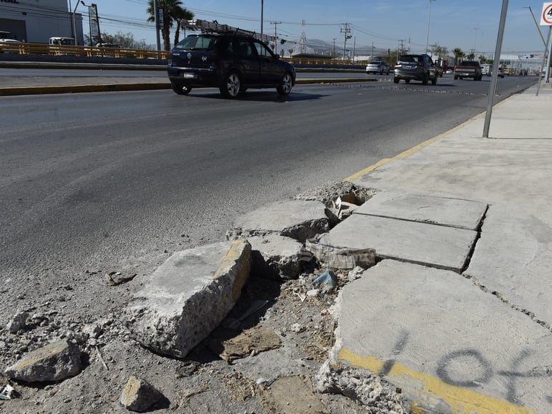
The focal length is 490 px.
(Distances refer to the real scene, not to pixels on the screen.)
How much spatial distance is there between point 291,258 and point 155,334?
3.26ft

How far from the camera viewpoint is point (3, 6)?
5420 cm

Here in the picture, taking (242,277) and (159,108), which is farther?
(159,108)

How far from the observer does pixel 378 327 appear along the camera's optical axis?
7.12ft

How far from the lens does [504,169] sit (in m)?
5.25

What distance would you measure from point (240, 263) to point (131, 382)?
3.03 feet

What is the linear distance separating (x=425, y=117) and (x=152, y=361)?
35.0ft

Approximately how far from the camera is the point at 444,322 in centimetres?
220

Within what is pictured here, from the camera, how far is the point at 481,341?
2065mm

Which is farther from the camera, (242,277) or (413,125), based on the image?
(413,125)

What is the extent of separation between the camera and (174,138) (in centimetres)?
729

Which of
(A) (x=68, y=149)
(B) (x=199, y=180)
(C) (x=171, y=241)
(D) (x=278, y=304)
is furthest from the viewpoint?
(A) (x=68, y=149)

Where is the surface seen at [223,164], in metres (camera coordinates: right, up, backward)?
(-0.63, 0.52, -5.89)

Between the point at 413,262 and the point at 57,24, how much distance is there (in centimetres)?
6755

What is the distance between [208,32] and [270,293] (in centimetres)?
1350

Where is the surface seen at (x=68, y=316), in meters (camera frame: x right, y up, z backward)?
(-1.05, -0.56, -2.48)

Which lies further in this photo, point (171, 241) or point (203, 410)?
point (171, 241)

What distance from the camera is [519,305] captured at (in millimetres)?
2382

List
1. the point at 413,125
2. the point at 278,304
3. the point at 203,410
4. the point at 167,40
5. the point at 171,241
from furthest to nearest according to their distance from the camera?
1. the point at 167,40
2. the point at 413,125
3. the point at 171,241
4. the point at 278,304
5. the point at 203,410

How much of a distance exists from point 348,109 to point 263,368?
11.0m

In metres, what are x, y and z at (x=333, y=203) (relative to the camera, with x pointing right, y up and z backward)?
(0.49, 0.03, -4.21)

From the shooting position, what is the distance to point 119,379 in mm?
2075

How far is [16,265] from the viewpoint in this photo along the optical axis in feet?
9.86
